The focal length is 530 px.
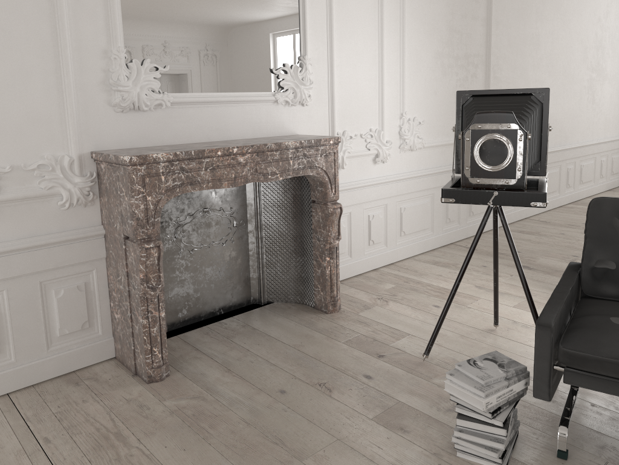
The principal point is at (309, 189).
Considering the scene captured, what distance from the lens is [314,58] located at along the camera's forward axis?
4.03 meters

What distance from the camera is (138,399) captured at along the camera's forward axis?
274cm

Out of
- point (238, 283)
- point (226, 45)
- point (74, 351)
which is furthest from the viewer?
point (238, 283)

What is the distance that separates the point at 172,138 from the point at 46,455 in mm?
1802

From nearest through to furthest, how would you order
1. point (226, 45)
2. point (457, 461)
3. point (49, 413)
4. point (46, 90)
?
point (457, 461) → point (49, 413) → point (46, 90) → point (226, 45)

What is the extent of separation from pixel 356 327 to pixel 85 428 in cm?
172

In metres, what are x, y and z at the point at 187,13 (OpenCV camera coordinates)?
(-0.76, -1.09, 3.31)

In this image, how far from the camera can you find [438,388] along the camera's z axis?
277cm

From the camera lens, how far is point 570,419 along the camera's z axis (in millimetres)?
2473

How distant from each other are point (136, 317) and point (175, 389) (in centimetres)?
43

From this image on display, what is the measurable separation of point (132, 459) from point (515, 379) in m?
1.65

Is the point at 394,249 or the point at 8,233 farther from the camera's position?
the point at 394,249

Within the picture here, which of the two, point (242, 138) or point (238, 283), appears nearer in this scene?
point (242, 138)

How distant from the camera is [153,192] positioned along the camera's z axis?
2.77 m

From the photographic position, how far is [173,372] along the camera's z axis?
9.90 feet

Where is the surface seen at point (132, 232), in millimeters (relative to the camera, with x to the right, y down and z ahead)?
(-915, 220, 2764)

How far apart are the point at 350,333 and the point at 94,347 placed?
1.55 m

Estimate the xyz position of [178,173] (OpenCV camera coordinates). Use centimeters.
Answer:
(-71, -9, 287)

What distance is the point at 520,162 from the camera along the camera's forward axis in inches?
104

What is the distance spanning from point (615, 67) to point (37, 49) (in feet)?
26.2

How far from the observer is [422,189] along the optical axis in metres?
5.07

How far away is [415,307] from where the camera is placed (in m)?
3.85

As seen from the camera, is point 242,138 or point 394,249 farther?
point 394,249
